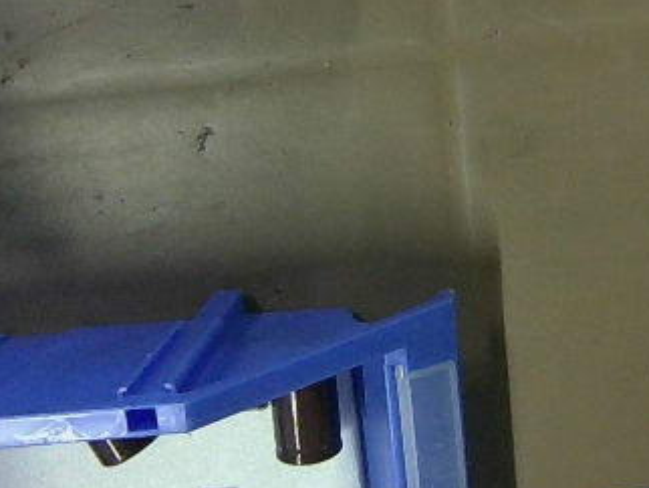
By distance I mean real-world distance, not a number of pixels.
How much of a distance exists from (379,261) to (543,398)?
0.352 feet

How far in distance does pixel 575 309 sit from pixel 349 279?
0.365 ft

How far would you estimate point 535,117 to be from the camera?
1.405ft

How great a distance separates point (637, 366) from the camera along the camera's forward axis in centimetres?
45.2

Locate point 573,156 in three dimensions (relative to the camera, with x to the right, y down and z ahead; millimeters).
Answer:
(118, -41, 430)

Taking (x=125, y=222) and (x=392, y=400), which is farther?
(x=125, y=222)

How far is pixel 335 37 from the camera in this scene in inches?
16.95

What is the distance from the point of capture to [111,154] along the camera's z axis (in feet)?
1.50

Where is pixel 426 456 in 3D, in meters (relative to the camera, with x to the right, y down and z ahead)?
(0.044, 0.091, 0.404)

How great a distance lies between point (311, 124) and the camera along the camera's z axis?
17.41 inches

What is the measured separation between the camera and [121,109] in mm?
452

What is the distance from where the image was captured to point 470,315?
1.495ft

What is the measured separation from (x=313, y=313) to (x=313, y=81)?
112mm

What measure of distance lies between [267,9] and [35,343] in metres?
0.19

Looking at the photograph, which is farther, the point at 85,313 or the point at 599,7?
the point at 85,313

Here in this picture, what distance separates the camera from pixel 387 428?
407mm

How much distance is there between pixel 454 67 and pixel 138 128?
15.2 centimetres

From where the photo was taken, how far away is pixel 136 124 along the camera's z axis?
1.484ft

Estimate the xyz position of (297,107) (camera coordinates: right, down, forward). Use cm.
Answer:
(-1.3, -6.4, 44.1)

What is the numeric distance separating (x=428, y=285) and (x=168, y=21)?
17.4 cm
